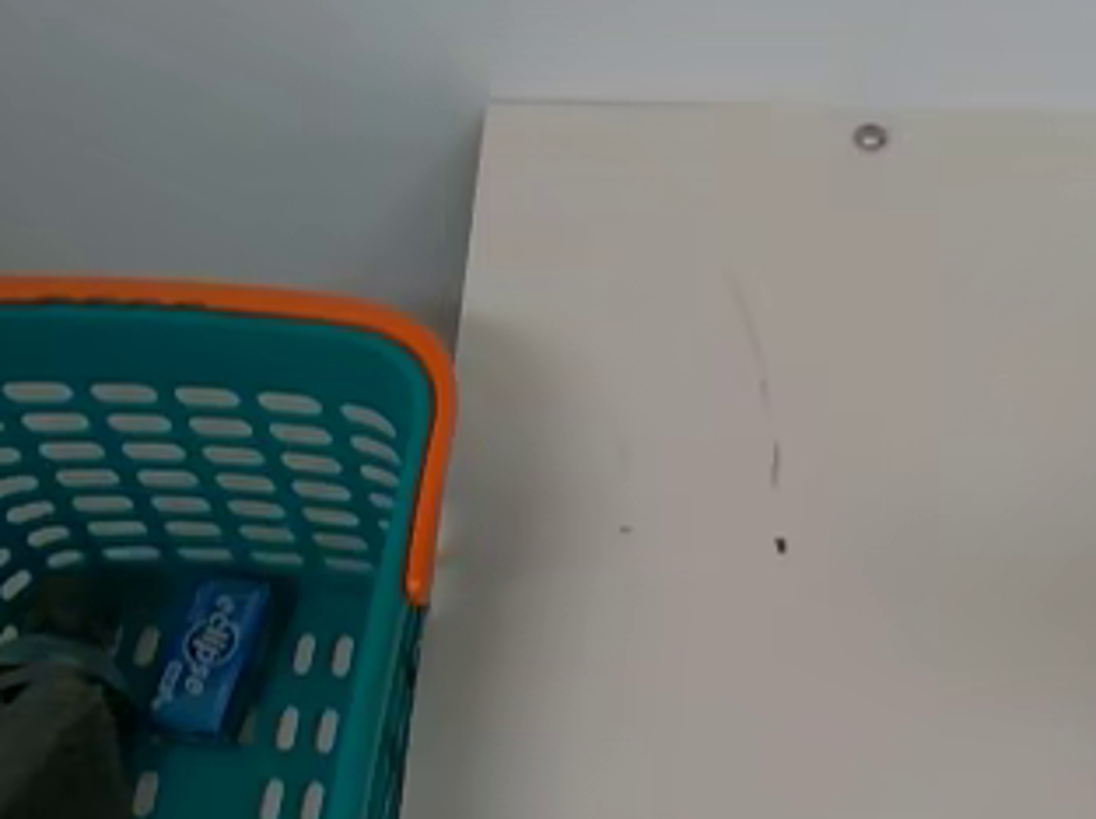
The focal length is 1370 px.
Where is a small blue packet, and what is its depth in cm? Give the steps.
Pixel: (211, 642)
Endpoints: (167, 638), (253, 669)
Apparent span = √((253 − 167)² + (669 − 638)²) = 91 px
Real span ≈ 4.2 cm
Depth = focal length × real span ÷ apparent span = 1370 × 4.2 ÷ 91 = 63.2 cm
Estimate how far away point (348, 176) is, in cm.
64.5
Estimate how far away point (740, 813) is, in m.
0.460
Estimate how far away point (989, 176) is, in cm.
58.7
